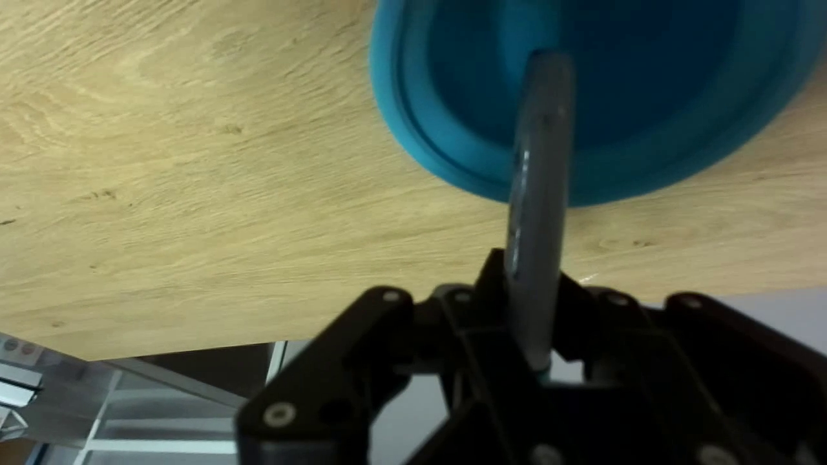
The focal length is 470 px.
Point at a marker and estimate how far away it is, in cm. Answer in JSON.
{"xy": [542, 161], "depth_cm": 11.5}
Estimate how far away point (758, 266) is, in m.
0.307
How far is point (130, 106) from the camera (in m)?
0.235
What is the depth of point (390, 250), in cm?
33.2
